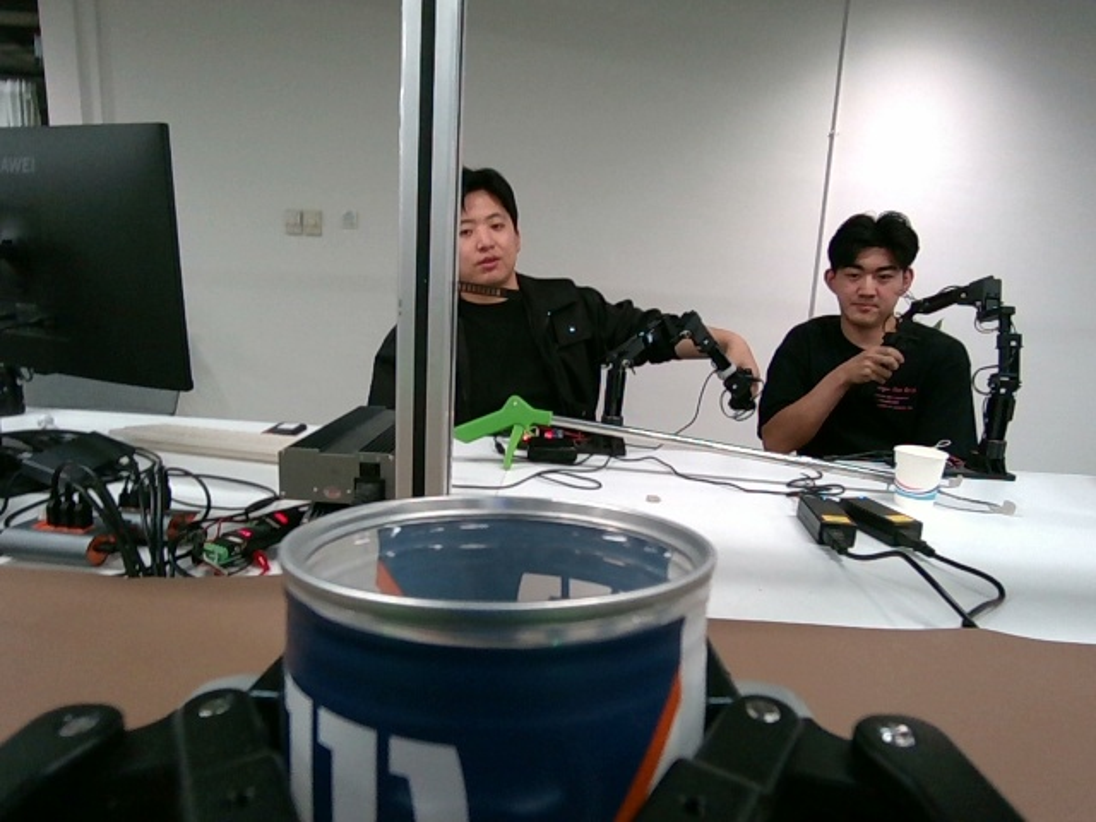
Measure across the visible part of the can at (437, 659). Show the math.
Real size ~ 6.9 cm
Endpoints: (285, 659), (706, 659)
Apparent size = 706 - 285 = 421 px
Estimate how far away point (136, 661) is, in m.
0.471
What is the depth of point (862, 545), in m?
0.800
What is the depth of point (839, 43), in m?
3.080
